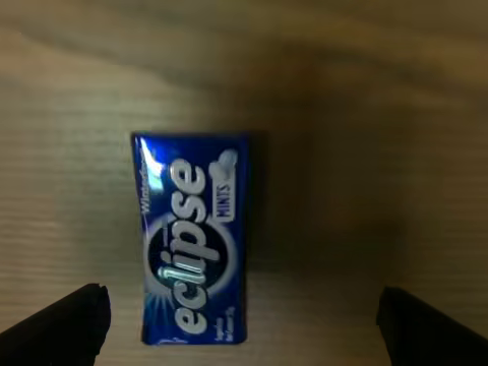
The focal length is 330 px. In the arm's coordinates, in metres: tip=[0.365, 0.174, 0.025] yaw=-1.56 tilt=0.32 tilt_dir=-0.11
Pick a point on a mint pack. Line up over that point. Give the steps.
Mint pack: pixel (194, 253)
Spot straight below the gripper: (246, 263)
Gap right in the image ≈ -0.018 m
Gap up in the image ≈ 0.004 m
Image right, in the arm's axes = (cos(yaw), sin(yaw)) = (cos(-1.56), sin(-1.56)) = (0.011, -1.000)
Image up, in the arm's axes = (-sin(yaw), cos(yaw)) = (1.000, 0.011)
Move = gap right × image right + gap up × image up = -0.018 × (0.011, -1.000) + 0.004 × (1.000, 0.011) = (0.004, 0.018) m
Goal = tip + move = (0.365, 0.174) + (0.004, 0.018) = (0.369, 0.192) m
Distance to move = √(0.004² + 0.018²) = 0.018 m
Lined up to begin with (within 0.02 m)? 0.018 < 0.02, so yes
